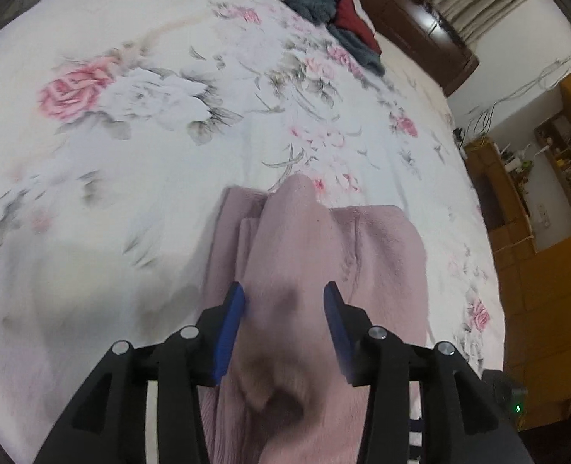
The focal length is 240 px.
Please tell me the depth of the surface at (304, 36) as seen from the camera. Measure in centimeters. Tell me briefly.
Roughly 43.3 cm from the viewpoint.
What's the depth to the surface at (128, 323), in centimeters? Tell me briefly.
11.5 cm.
Range to the white floral bedspread at pixel (127, 170), in centimeters? Tell me briefly.
14.6 cm or so.
what depth is the surface at (262, 403) at
Measure in centimeters. Tell me briefly.
Roughly 11.8 cm from the viewpoint.
What is the true 3D distance from the white floral bedspread at pixel (127, 170) to the surface at (257, 156), in centimeters? Tell me briefly.
Best guess: 13.0 cm.
